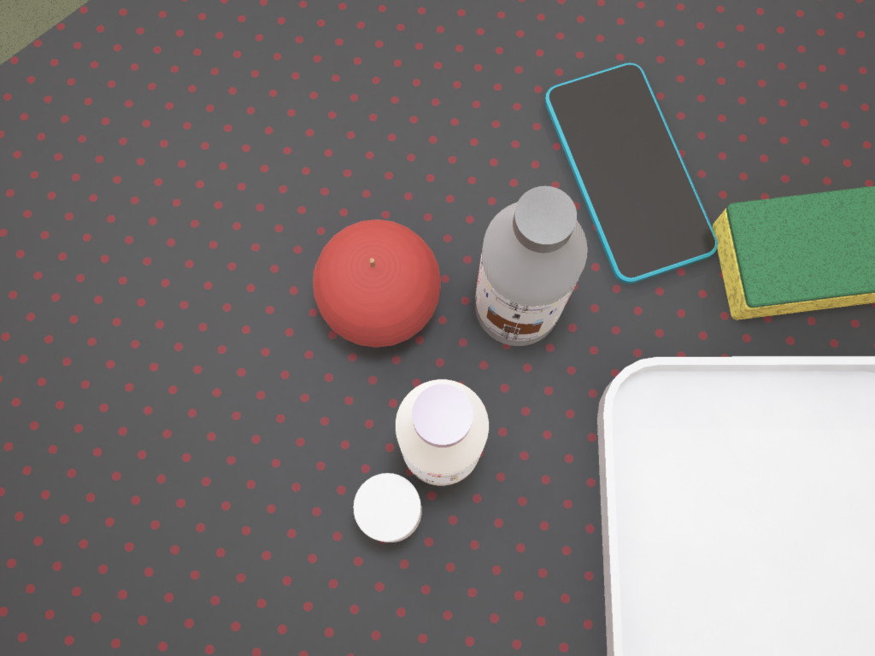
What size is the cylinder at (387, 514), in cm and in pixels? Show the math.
Actual span ≈ 3.9 cm
Opposite edges: (387, 473), (387, 541)
Apparent span = 541 - 473 = 68 px
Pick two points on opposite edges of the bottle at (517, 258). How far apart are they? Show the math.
Actual span ≈ 5.3 cm
Opposite edges: (484, 242), (573, 287)
Apparent span = √((573 - 484)² + (287 - 242)²) = 100 px
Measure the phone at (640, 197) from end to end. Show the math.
Actual span ≈ 14.7 cm
Opposite edges: (591, 74), (670, 270)
Apparent span = √((670 - 591)² + (270 - 74)²) = 211 px
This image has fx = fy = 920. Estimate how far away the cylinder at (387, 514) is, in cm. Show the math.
Depth = focal length · actual span / apparent span = 920 · 3.9 / 68 = 52.8 cm
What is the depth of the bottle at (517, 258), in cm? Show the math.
Depth = focal length · actual span / apparent span = 920 · 5.3 / 100 = 48.8 cm
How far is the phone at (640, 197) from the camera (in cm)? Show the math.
Depth = focal length · actual span / apparent span = 920 · 14.7 / 211 = 64.1 cm
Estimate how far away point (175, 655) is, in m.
0.551
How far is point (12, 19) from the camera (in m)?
1.359
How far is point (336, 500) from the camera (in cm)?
57.3
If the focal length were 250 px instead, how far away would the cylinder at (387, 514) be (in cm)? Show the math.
Depth = focal length · actual span / apparent span = 250 · 3.9 / 68 = 14.3 cm
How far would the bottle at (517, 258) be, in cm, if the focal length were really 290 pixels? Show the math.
Depth = focal length · actual span / apparent span = 290 · 5.3 / 100 = 15.4 cm
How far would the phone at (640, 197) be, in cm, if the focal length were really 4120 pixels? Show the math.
Depth = focal length · actual span / apparent span = 4120 · 14.7 / 211 = 287.0 cm
